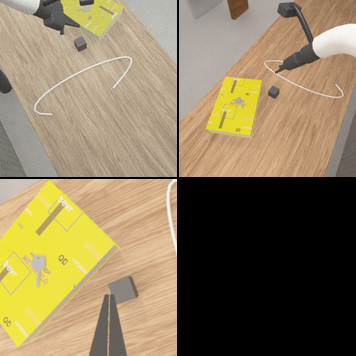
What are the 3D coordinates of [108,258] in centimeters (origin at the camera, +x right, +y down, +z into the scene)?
(3.4, -1.5, 33.5)

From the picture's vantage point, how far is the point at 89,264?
12.24 inches

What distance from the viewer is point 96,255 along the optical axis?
1.008 ft

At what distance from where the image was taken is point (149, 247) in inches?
12.28

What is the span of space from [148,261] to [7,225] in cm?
29.0

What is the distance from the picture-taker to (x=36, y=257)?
0.343 meters

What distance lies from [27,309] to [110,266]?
15.8 cm

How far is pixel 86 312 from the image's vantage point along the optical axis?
0.346 meters

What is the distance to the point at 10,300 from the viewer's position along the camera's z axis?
361mm

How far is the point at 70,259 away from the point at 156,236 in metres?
0.144

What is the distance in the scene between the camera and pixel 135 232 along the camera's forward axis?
32.1 cm

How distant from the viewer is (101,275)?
0.339m

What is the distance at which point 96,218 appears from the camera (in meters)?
0.348

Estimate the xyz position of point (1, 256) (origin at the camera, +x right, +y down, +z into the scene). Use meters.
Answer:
(-0.154, -0.020, 0.373)

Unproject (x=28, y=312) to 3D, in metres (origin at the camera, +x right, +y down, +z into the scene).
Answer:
(-0.100, 0.076, 0.347)
